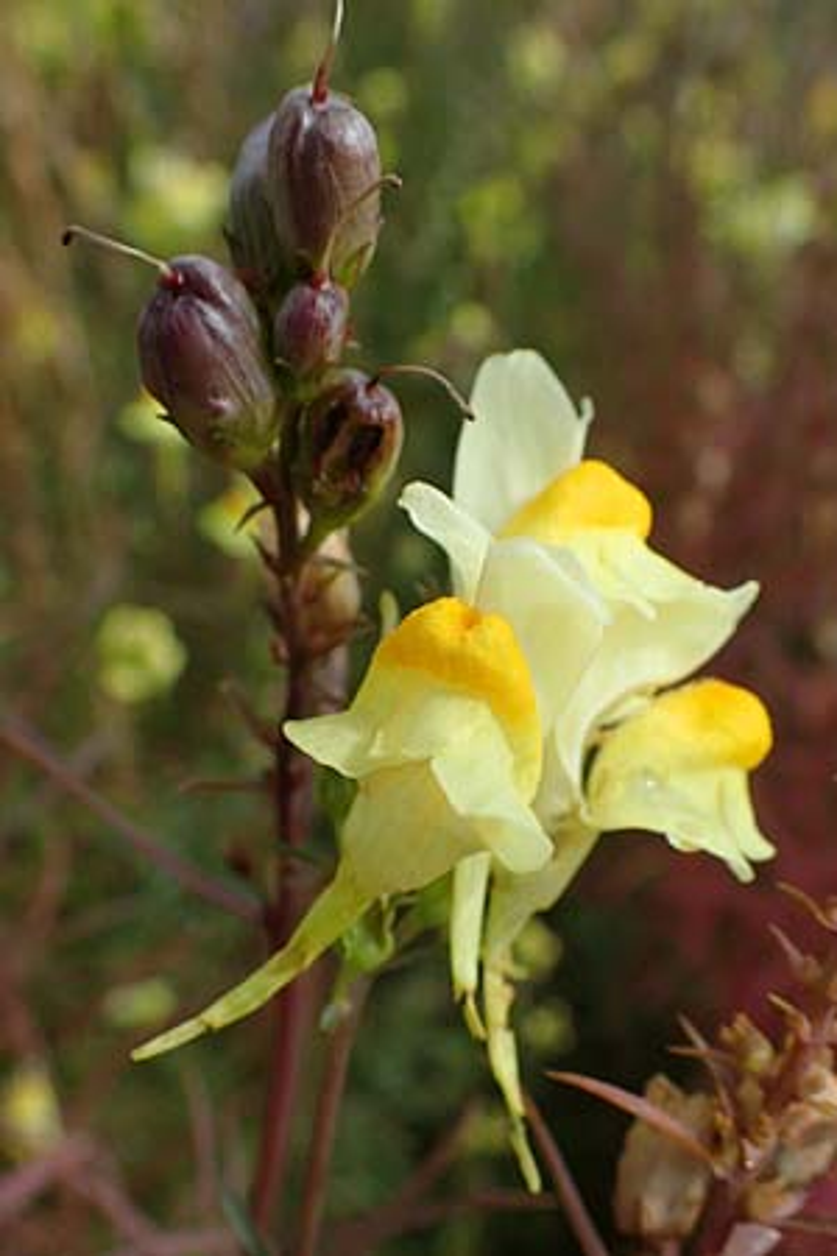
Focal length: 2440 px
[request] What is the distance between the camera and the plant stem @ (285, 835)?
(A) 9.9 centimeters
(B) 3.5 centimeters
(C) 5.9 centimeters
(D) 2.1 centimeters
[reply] (A) 9.9 centimeters
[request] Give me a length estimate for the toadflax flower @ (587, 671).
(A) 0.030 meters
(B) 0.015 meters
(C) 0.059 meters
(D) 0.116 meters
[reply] (A) 0.030 meters
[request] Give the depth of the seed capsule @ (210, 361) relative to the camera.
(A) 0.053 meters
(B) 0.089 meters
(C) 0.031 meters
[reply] (B) 0.089 meters
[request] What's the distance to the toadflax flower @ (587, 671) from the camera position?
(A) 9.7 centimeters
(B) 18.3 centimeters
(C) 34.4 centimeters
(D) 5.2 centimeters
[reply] (A) 9.7 centimeters
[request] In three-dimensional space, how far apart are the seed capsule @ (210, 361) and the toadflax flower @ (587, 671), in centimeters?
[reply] 2.0 centimeters.
